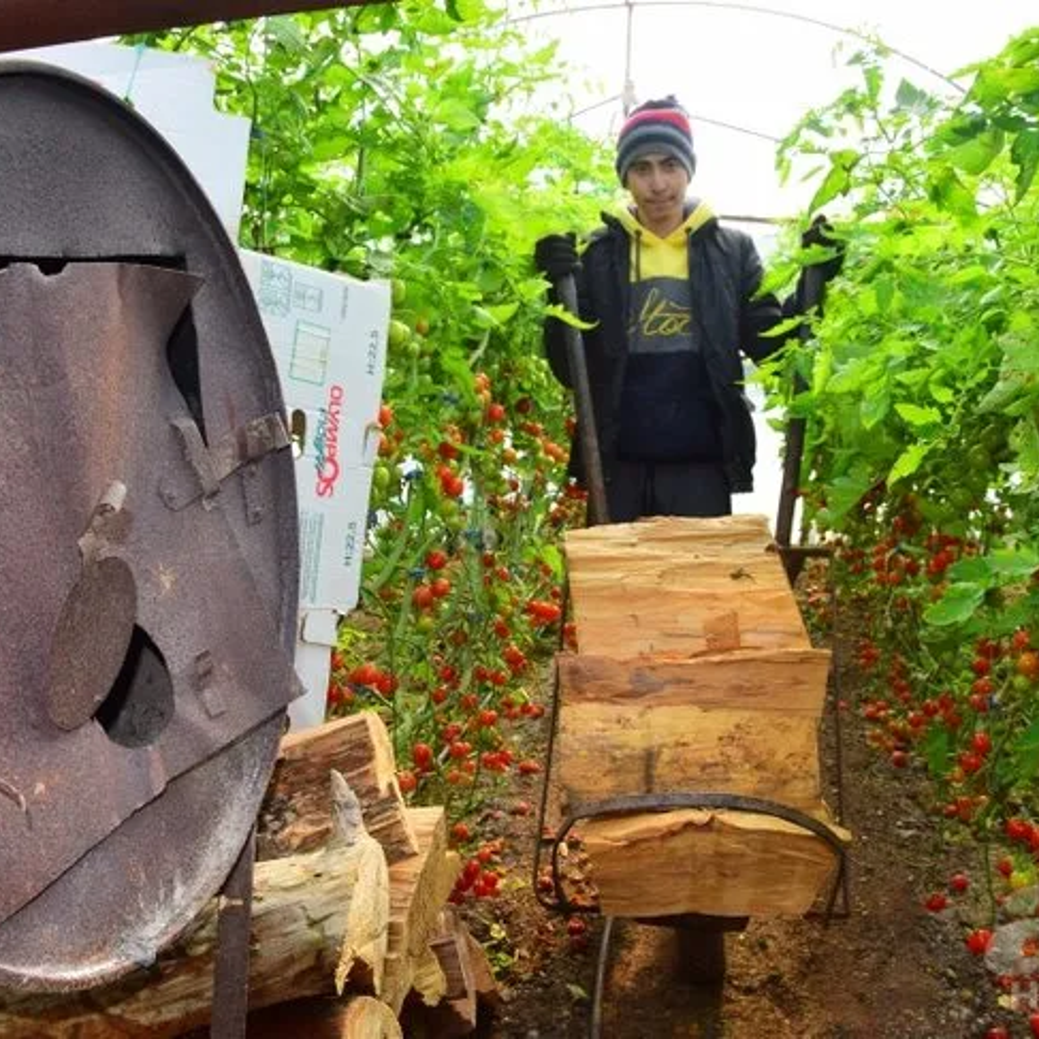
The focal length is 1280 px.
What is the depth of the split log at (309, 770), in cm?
212.3
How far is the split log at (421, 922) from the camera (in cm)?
210.9
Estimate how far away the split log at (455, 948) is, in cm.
257.0
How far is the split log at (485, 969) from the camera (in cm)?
301.6
